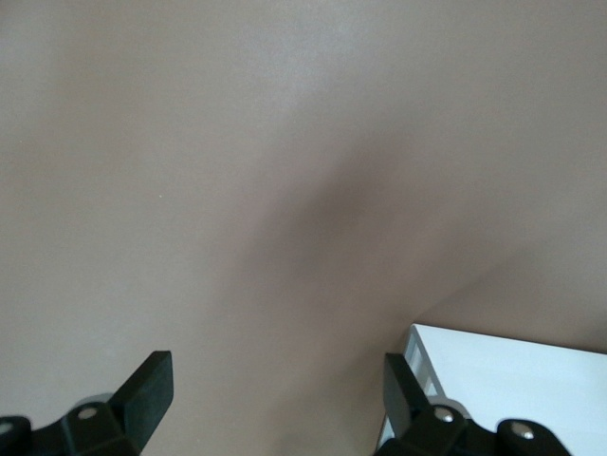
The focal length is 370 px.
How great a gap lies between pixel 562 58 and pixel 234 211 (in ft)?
1.192

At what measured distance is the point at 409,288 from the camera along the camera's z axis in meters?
0.439

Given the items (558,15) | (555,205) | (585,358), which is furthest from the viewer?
(585,358)

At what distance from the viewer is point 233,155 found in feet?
1.280

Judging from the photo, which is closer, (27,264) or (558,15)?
(558,15)

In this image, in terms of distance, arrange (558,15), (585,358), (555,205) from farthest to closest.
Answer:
1. (585,358)
2. (555,205)
3. (558,15)

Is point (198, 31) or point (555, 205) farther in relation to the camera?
point (555, 205)

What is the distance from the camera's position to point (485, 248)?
42.0cm

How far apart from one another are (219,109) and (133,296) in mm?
253

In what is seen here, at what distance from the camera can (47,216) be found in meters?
0.418

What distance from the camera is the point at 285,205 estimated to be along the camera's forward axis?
408 millimetres

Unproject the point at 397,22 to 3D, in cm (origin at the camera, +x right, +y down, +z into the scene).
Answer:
(8.7, -19.6, 34.4)

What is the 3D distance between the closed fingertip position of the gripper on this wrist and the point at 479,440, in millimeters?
86

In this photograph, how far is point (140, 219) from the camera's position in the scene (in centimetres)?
41.8

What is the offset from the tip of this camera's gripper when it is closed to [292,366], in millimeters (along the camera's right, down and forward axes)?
(-7, 120, 319)

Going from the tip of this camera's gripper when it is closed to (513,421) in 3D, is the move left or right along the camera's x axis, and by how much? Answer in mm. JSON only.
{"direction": "right", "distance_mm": 68}

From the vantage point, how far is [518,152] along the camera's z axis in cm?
38.2

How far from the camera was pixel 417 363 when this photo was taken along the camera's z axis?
43.4 cm

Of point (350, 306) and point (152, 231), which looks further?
point (350, 306)

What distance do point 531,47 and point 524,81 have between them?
30 mm

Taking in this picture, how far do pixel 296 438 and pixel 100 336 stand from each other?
305 mm

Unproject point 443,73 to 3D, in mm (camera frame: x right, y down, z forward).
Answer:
(135, -153, 358)

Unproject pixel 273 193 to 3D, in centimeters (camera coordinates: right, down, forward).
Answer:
(-3.5, -4.0, 40.4)

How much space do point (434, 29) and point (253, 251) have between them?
29.4cm

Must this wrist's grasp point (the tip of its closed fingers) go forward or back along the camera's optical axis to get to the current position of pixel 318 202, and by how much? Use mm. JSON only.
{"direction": "forward", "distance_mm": 242}

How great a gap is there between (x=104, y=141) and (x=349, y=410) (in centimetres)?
45.7

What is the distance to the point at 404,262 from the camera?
1.405 ft
